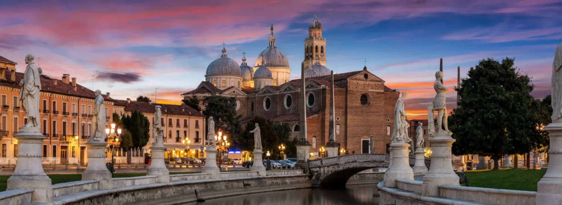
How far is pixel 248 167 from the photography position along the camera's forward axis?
3083 inches

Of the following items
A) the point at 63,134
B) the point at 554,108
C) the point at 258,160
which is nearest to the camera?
the point at 554,108

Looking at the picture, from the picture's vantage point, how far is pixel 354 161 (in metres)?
58.1

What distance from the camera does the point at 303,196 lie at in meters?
51.3

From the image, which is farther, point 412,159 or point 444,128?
point 412,159

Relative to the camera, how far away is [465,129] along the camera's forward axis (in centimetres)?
5381

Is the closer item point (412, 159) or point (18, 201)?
point (18, 201)

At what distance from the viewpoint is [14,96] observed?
68.3m

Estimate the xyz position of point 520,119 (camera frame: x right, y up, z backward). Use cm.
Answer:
(1541, -110, -5241)

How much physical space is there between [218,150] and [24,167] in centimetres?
5909

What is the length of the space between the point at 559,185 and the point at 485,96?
38.2 meters

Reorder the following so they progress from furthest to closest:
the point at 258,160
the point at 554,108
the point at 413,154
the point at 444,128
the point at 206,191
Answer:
the point at 413,154
the point at 258,160
the point at 206,191
the point at 444,128
the point at 554,108

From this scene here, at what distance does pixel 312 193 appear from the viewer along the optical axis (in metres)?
54.1

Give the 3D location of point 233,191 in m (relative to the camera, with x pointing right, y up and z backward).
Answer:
(-2.73, -5.13, -46.81)

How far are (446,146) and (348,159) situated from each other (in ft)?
117

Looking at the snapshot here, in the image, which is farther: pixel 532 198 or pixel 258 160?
pixel 258 160

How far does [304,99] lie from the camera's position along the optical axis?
7425 centimetres

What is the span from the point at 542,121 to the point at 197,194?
1169 inches

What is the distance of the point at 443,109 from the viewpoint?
77.8 feet

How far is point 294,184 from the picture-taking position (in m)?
58.3

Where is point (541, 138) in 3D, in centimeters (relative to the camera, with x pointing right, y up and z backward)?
(1688, -231, -5294)

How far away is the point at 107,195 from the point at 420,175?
61.3ft

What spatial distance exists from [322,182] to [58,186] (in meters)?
39.1
